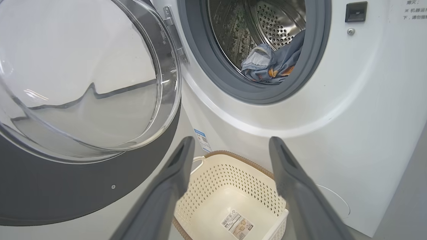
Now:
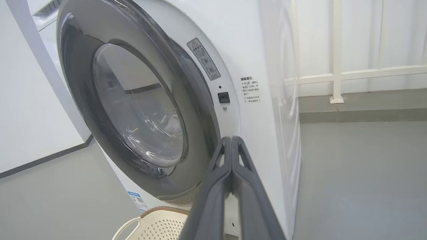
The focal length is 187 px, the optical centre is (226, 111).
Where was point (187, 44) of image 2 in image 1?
out of view
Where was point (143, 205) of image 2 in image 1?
[207, 144]
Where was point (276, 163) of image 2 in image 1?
[421, 134]
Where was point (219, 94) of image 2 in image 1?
[348, 6]
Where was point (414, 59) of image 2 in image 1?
out of view
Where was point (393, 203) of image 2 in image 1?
out of view
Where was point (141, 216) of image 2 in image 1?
[205, 156]
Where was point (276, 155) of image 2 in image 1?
out of view
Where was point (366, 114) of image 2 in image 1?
out of view
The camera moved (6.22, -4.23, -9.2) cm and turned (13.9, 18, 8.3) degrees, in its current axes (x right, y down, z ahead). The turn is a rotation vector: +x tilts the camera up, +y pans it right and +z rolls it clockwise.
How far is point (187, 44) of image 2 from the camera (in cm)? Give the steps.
Match in image 1: out of view, so can't triangulate
Depth by eye ≈ 33.3 cm
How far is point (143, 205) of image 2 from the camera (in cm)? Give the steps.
Match in image 1: (207, 144)
Lens distortion: small
Without the rotation = (207, 144) rotated by (-13.9, -18, -8.3) degrees = (149, 207)
Shift in x = 149 - 143 = 6 px, too small to triangulate
Depth by eye ≈ 65.5 cm
